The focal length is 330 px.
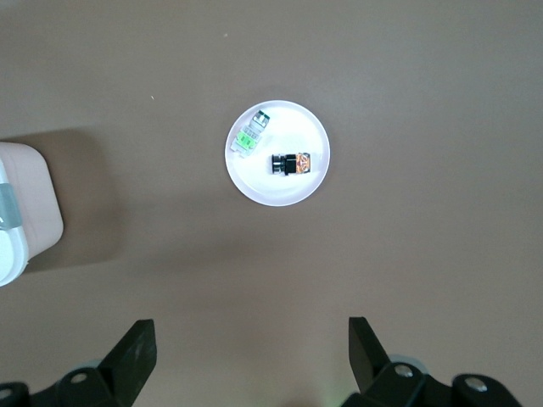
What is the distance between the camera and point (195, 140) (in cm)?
59.3

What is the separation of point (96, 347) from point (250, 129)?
548mm

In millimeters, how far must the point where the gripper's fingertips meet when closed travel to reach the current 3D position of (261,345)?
553

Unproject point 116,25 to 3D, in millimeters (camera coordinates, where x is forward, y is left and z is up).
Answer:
(558, 269, 309)

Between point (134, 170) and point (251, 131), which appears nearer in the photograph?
point (251, 131)

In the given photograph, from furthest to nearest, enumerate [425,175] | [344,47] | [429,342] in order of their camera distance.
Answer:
[429,342] → [425,175] → [344,47]

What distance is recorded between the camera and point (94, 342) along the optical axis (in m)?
0.672

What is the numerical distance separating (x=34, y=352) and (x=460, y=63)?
99.6cm

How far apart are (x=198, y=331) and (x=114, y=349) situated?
23.10 inches

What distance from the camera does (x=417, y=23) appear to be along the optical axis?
54.9 centimetres

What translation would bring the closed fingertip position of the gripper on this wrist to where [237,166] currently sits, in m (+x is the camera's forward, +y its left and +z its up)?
(0.429, 0.053, 0.129)

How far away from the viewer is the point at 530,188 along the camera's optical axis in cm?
59.7

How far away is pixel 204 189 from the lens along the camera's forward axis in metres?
0.609

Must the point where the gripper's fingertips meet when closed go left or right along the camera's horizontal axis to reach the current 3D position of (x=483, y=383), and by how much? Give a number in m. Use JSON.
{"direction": "right", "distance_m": 0.071}

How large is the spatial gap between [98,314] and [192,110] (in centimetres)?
44.9

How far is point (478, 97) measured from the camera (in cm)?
57.0

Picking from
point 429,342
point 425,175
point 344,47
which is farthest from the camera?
point 429,342

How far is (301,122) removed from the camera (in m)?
0.580

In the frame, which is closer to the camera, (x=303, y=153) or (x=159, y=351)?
(x=303, y=153)

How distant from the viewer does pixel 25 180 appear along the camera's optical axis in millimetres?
521

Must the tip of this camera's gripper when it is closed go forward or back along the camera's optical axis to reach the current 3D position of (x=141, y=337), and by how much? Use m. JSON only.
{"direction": "back", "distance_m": 0.030}

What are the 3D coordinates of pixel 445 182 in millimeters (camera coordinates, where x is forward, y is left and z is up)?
(599, -315, 41)

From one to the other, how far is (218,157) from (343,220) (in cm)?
25.9

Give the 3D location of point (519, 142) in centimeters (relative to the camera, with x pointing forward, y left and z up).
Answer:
(58.2, -44.1, 11.3)

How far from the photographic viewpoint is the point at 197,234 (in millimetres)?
626

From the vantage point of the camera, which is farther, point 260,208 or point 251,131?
point 260,208

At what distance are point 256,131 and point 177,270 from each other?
1.014 feet
